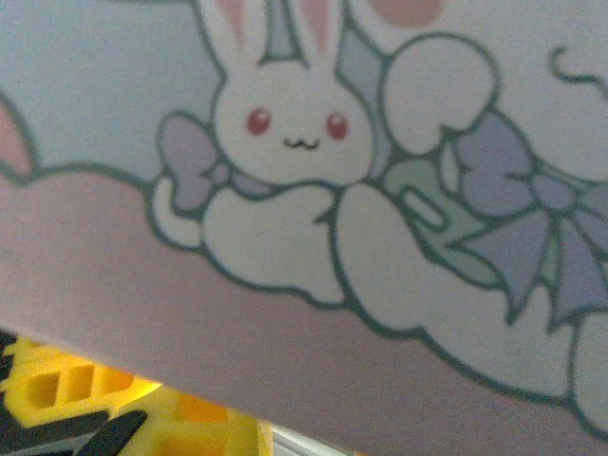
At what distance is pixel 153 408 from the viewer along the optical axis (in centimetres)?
7.3

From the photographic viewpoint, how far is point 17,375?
114mm
